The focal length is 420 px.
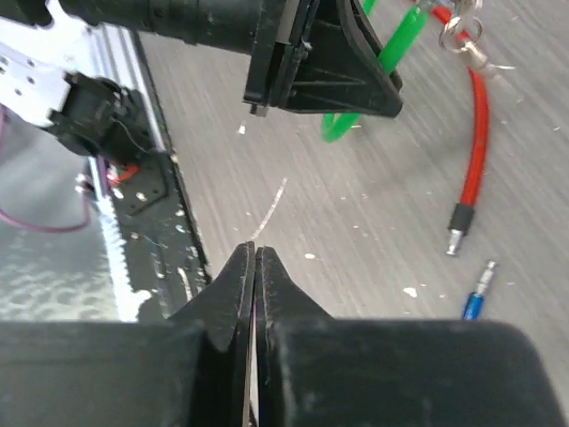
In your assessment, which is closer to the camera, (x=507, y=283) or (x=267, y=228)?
(x=507, y=283)

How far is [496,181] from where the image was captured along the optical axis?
15.64 inches

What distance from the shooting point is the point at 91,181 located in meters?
0.610

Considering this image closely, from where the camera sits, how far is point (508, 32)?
43.1 cm

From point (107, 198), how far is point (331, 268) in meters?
0.345

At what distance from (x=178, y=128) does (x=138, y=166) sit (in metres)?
0.075

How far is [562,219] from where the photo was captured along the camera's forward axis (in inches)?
14.51

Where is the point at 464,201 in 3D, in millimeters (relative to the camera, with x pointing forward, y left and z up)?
(394, -165, 11)

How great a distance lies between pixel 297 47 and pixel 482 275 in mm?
268

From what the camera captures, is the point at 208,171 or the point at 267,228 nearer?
the point at 267,228

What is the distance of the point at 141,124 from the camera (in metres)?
0.592

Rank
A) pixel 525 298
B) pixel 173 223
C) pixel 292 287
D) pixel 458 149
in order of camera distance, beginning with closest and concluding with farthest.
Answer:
pixel 292 287
pixel 525 298
pixel 458 149
pixel 173 223

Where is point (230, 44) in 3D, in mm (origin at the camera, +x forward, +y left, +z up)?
(222, 29, 91)

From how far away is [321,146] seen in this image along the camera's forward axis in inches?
18.86

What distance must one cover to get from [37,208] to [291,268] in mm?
448

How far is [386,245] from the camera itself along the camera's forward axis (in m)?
0.420

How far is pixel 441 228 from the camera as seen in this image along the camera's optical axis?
1.328 feet

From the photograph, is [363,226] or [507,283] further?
[363,226]

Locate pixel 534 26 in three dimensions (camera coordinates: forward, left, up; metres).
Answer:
(0.423, -0.248, 0.186)

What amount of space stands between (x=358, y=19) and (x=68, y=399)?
25.3 cm

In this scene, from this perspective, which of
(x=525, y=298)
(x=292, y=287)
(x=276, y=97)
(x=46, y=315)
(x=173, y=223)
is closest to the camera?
(x=292, y=287)

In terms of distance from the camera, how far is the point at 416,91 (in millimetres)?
452

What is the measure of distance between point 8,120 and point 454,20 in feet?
2.689
